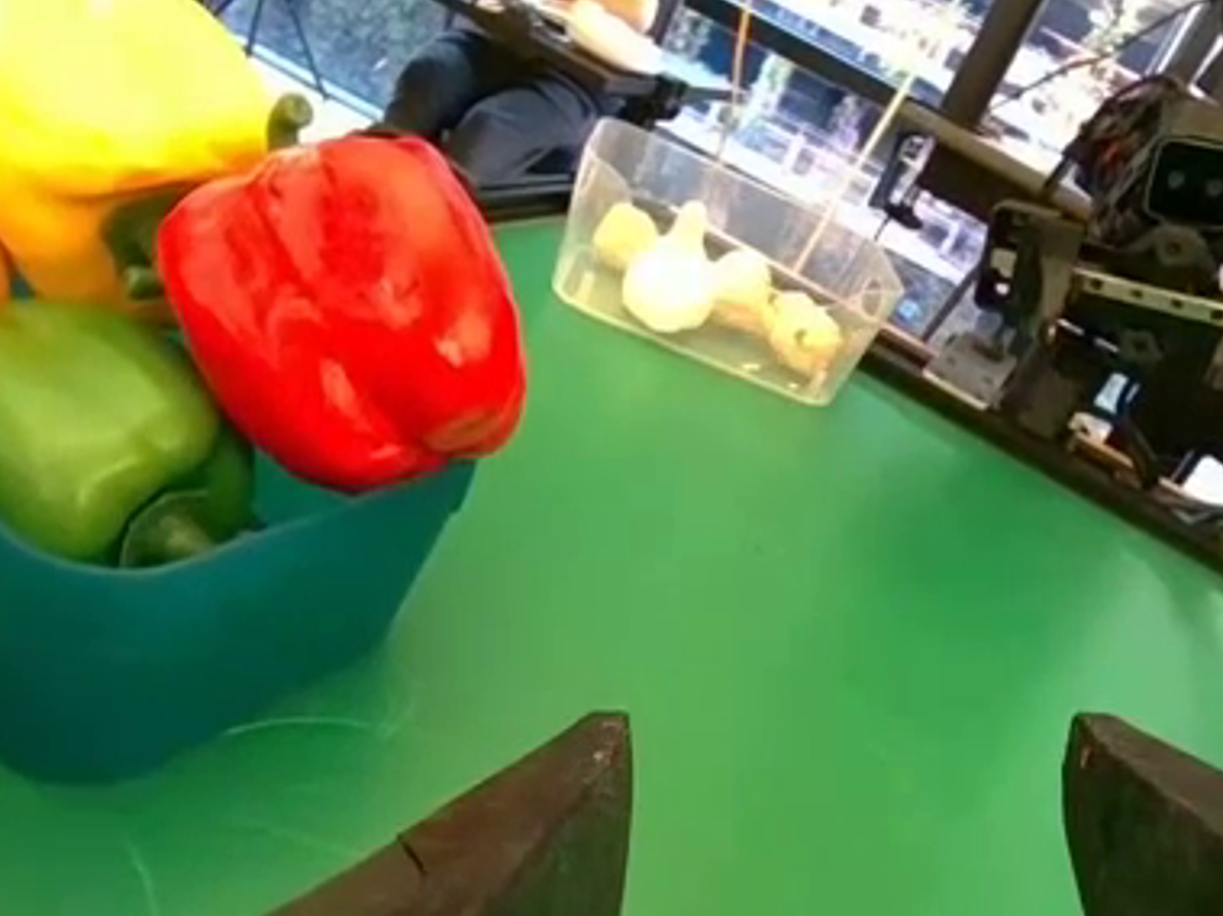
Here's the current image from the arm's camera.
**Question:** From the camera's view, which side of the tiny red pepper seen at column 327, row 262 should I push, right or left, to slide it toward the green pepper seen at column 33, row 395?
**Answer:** Right.

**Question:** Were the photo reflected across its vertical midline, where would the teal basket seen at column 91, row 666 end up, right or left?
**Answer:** Right.

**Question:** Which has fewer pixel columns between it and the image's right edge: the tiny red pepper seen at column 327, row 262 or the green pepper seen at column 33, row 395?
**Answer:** The tiny red pepper.

